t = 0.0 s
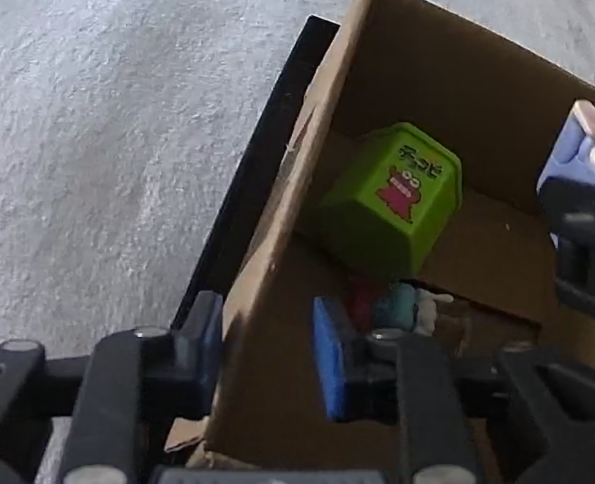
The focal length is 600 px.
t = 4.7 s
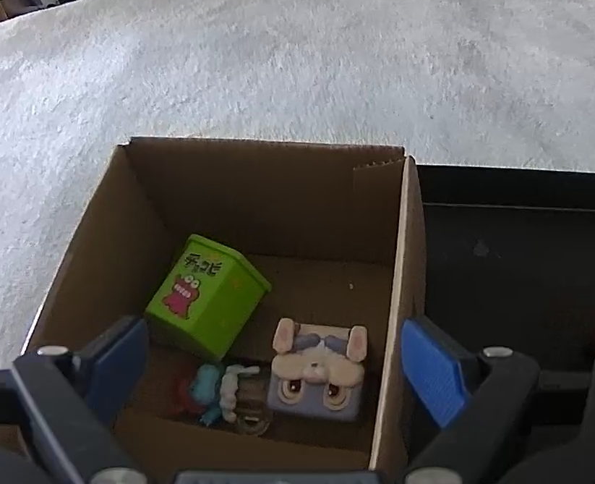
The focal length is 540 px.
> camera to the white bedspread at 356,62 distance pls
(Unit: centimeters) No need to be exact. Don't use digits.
Forty-six centimetres
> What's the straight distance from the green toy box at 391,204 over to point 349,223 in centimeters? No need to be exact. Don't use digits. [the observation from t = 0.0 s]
Two centimetres
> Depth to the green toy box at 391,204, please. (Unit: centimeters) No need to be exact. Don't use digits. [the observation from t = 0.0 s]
Twenty-four centimetres
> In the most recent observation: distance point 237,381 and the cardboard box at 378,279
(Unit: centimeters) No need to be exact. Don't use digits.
Ten centimetres
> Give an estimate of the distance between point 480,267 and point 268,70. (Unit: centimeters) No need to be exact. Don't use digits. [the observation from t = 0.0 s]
Seventeen centimetres
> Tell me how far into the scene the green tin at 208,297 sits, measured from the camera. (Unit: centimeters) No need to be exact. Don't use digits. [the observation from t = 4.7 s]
Twenty-six centimetres
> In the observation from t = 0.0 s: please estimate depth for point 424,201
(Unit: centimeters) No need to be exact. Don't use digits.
Twenty-four centimetres
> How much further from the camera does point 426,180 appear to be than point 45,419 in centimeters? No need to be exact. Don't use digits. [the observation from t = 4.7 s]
Twenty-five centimetres
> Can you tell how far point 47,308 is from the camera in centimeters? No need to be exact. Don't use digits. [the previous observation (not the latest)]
Twenty-four centimetres
